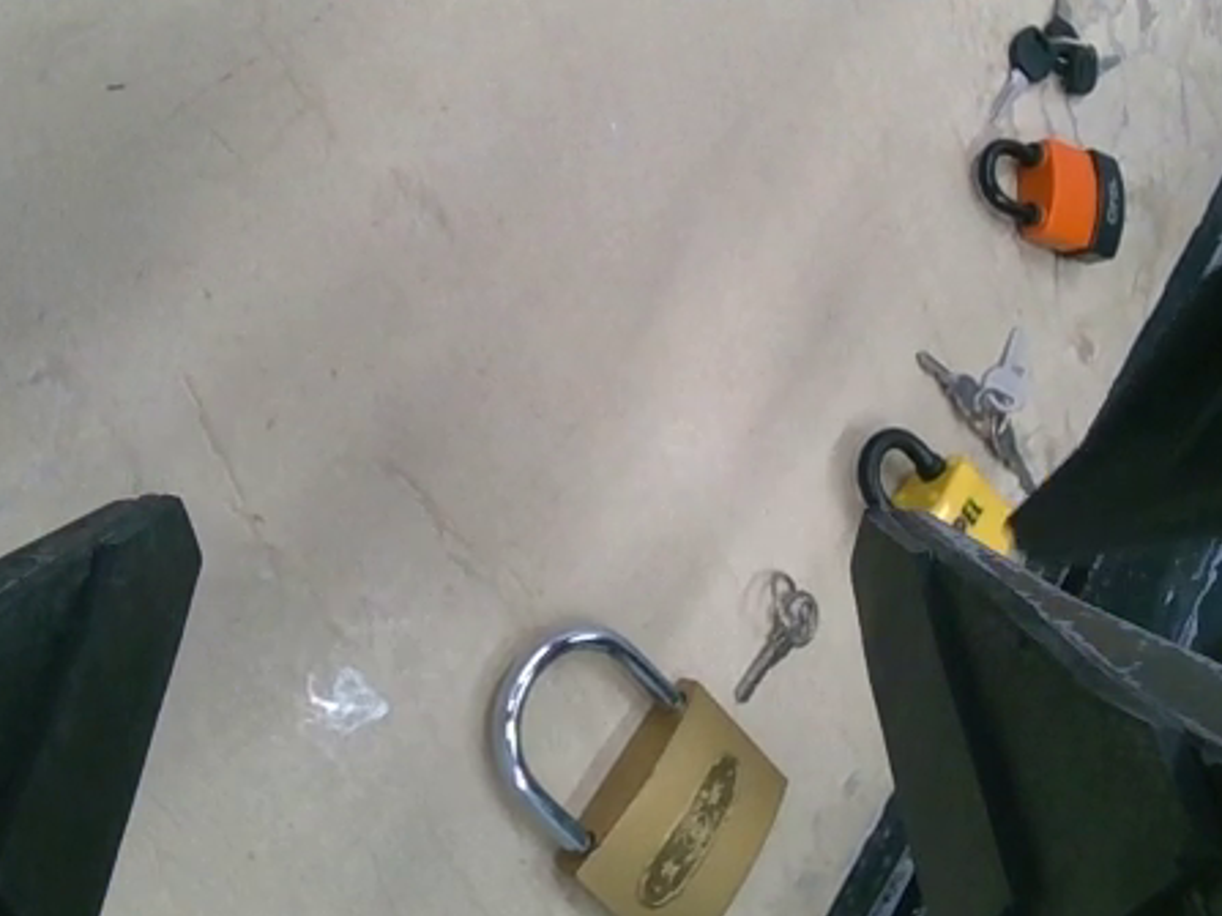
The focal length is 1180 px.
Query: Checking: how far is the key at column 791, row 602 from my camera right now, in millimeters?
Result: 398 mm.
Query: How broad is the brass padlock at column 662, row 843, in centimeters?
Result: Around 6.4 cm, I'd say.
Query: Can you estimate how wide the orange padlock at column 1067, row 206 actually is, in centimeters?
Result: Best guess: 4.3 cm.
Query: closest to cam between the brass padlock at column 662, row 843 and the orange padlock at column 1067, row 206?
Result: The brass padlock, I think.
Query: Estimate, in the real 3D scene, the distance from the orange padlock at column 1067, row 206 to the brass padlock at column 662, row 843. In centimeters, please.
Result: Around 30.3 cm, point to point.
